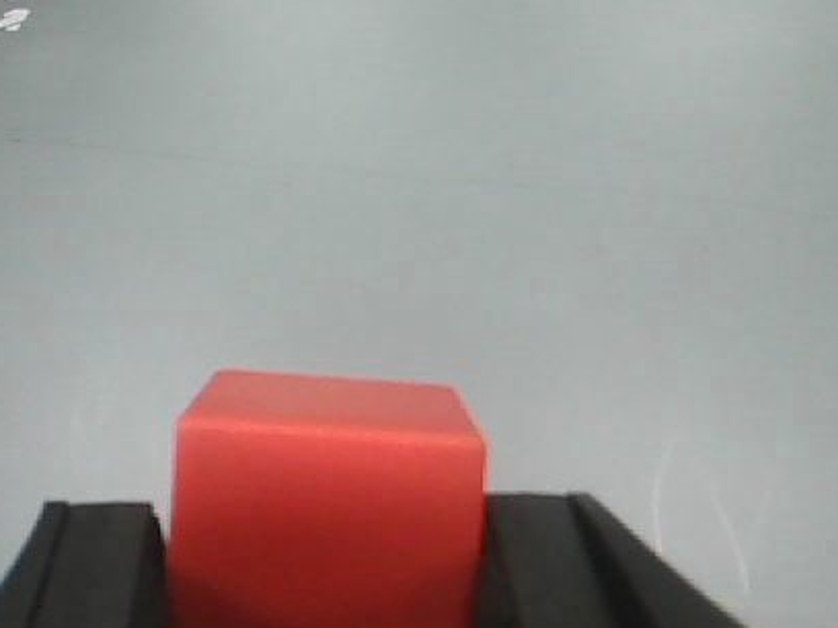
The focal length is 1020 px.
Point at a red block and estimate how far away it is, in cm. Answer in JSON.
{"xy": [327, 520], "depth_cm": 9.7}
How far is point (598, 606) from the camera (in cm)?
8.9
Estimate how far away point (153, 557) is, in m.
0.10
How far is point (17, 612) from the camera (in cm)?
8.7
